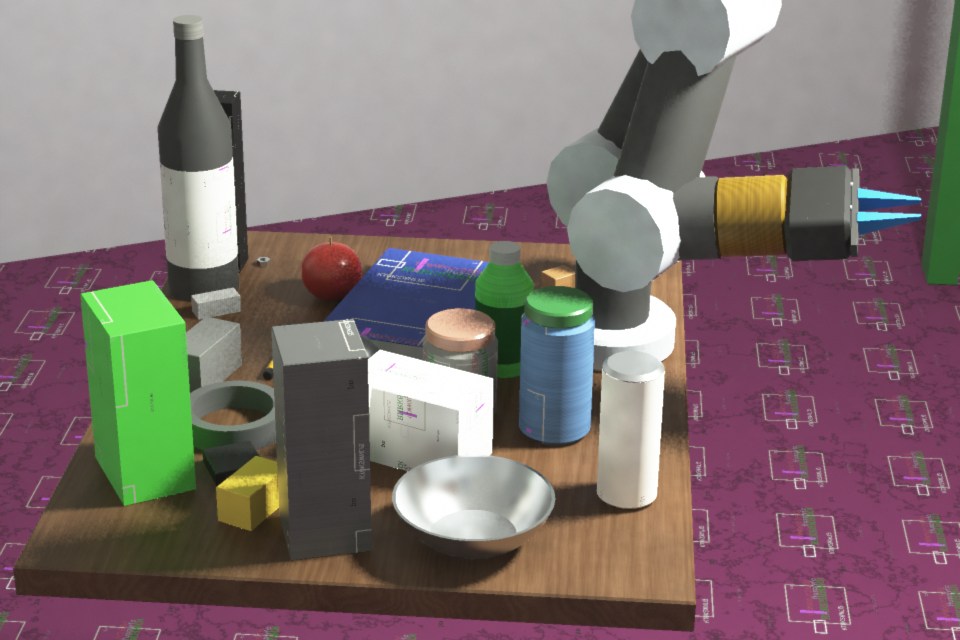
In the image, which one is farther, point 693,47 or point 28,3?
point 28,3

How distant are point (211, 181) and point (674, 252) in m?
0.524

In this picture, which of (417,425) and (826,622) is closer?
(417,425)

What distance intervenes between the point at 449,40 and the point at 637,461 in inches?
115.67

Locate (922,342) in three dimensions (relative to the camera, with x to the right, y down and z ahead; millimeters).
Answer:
(928, 47, 3965)

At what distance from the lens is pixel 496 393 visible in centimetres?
179.0

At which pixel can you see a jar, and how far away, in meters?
[556, 365], 1.712 meters

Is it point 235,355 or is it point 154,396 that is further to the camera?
point 235,355

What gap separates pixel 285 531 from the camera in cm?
160.0

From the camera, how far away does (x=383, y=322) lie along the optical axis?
6.305 ft

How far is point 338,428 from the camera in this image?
5.033 feet

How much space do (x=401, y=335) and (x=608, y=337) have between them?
0.207 metres

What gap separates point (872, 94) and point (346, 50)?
148.2 centimetres

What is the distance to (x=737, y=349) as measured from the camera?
3927 millimetres

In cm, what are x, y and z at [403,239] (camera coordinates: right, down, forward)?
(-8.8, -9.2, 217.0)

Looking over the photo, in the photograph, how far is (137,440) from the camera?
1.631 metres

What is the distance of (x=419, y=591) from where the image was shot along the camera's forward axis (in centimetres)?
154.8

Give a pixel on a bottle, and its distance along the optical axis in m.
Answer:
[504, 302], 1.836 m

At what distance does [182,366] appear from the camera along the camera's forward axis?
5.318ft
